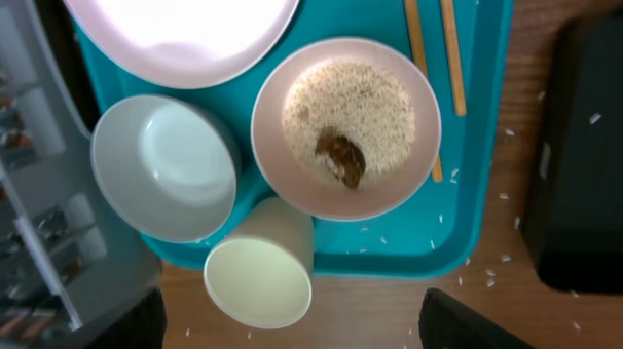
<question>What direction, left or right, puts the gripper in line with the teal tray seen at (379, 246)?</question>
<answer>I'm going with right.</answer>
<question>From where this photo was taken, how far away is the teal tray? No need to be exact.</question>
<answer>The teal tray sits about 29 cm away.</answer>
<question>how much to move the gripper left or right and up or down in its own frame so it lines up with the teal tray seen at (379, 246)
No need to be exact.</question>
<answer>Go 8 cm to the right and 10 cm down.</answer>
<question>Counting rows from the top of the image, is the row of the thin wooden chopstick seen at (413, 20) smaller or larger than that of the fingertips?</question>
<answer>The row number is smaller for the thin wooden chopstick seen at (413, 20).</answer>
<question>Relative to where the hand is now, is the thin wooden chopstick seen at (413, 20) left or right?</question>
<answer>I'm going with right.</answer>
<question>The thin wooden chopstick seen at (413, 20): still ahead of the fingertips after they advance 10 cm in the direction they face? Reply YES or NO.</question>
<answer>YES</answer>
